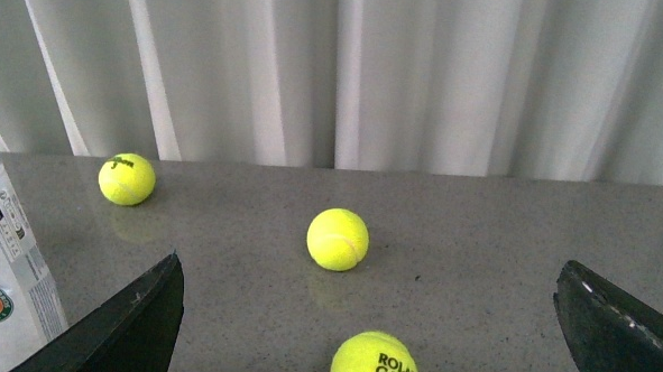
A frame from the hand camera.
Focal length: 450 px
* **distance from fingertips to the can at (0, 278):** 27.6 centimetres
